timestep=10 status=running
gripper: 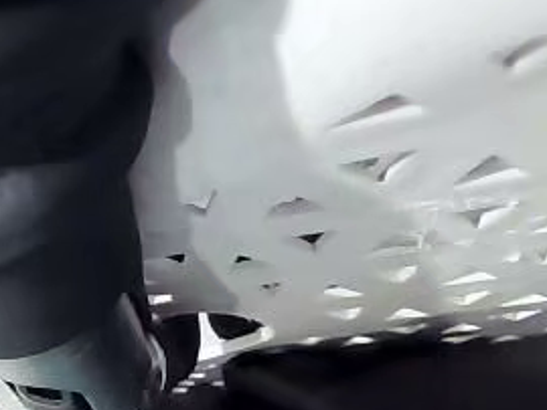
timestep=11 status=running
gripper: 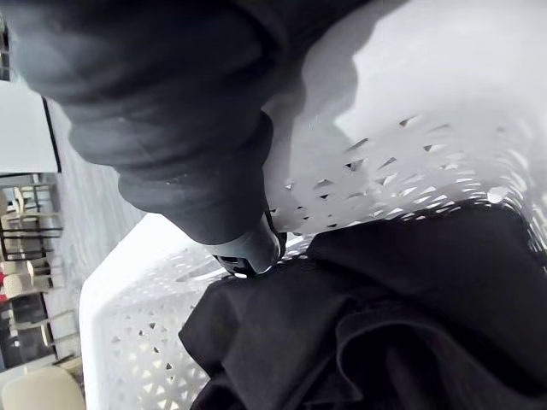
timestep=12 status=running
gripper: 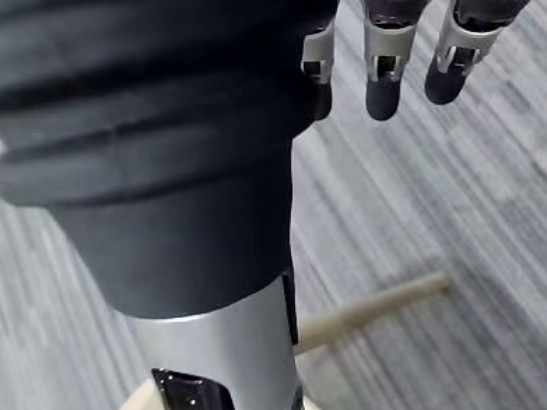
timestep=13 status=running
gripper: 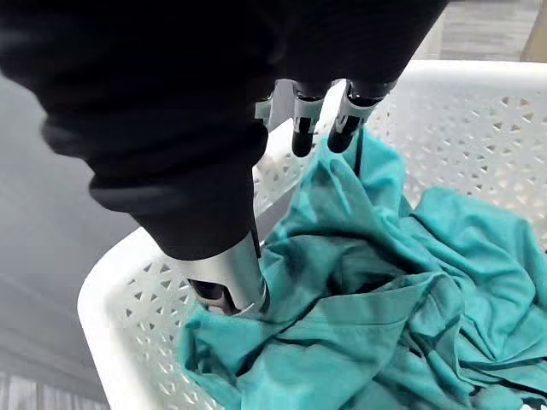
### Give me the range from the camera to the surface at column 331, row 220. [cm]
It's 18.4 centimetres away.

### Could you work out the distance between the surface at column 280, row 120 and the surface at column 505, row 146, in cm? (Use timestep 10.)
About 2.7 centimetres, straight-line.

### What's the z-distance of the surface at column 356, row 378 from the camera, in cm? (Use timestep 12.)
I'd estimate 68.8 centimetres.

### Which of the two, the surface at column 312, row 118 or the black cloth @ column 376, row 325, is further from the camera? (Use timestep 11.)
The black cloth @ column 376, row 325.

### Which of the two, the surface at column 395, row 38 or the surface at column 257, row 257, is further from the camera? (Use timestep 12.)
That would be the surface at column 395, row 38.

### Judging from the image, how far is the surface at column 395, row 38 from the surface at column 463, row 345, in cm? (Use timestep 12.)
Estimated: 54.4 centimetres.

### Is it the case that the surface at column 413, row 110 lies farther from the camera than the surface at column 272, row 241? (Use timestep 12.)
Yes.

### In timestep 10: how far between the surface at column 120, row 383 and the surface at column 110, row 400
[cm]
They're about 0.5 centimetres apart.

